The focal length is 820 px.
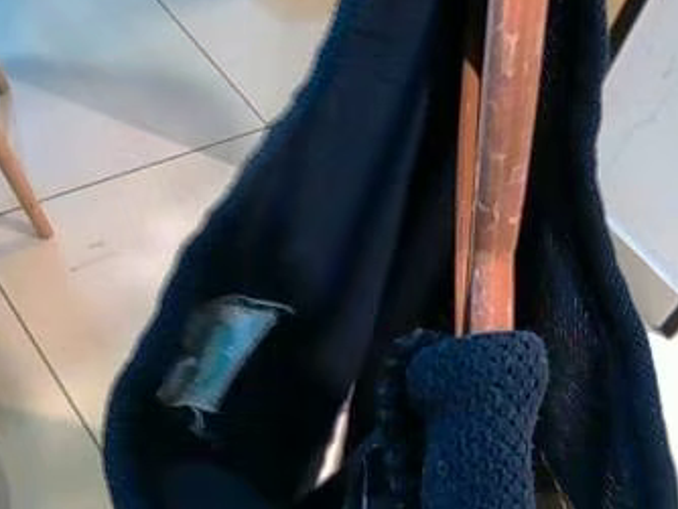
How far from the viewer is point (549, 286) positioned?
4.46 inches

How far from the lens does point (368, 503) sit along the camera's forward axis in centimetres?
8.2

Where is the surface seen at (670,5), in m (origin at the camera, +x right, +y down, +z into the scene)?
(0.449, -0.336, 1.119)

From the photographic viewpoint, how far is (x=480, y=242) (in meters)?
0.103

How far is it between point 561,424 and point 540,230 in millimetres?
27

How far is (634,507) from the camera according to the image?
0.107 m

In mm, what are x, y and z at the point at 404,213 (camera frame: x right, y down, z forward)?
(11, -7, 139)

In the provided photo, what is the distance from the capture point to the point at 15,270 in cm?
118.0

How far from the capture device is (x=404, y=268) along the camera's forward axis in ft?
0.461

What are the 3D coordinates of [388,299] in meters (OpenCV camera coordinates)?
(0.009, 0.008, 0.140)

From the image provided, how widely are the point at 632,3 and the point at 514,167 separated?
3.879 feet

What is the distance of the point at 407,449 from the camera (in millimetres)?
83

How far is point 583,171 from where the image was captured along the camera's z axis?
0.389 feet

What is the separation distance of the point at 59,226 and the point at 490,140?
1.227m

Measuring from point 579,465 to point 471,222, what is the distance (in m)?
0.038

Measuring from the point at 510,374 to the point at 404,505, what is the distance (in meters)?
0.017

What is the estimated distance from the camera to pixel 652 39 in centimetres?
115.5
